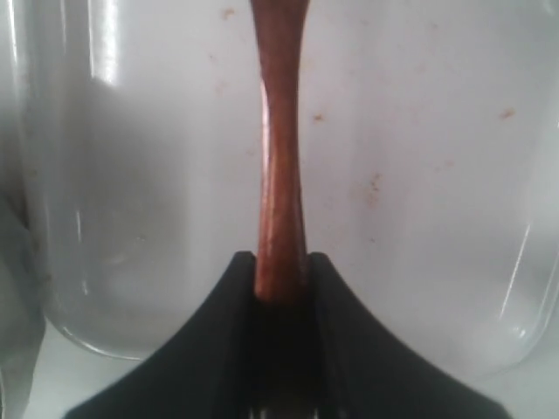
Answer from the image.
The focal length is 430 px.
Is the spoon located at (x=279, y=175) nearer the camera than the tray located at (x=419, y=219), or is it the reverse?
the spoon
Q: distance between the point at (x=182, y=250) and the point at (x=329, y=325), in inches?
4.1 inches
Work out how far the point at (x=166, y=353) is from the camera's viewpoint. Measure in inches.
2.9 inches
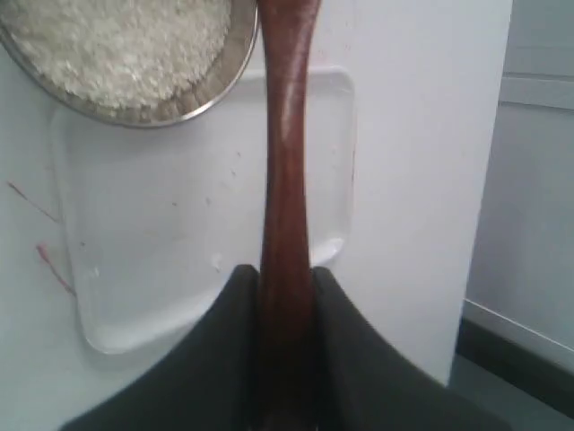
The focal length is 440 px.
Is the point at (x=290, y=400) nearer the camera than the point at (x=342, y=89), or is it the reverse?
the point at (x=290, y=400)
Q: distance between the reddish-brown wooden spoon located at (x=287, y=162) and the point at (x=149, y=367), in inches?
12.0 inches
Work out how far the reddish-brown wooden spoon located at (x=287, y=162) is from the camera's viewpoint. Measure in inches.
3.8 inches
